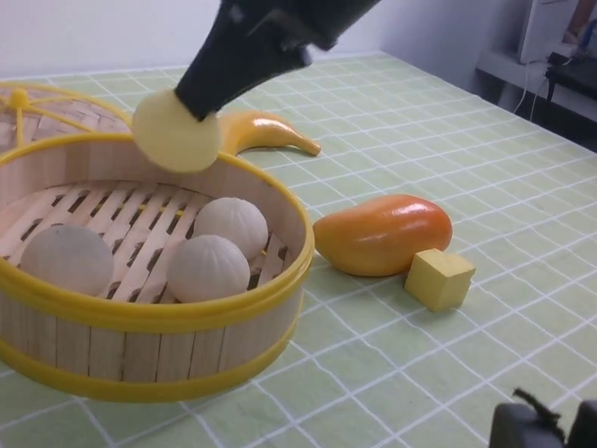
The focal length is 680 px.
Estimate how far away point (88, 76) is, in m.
0.795
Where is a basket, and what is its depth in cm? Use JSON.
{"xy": [131, 346], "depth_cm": 37.1}
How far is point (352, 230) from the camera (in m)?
0.521
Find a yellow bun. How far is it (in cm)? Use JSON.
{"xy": [178, 141], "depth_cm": 42.1}
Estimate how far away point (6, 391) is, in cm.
38.0
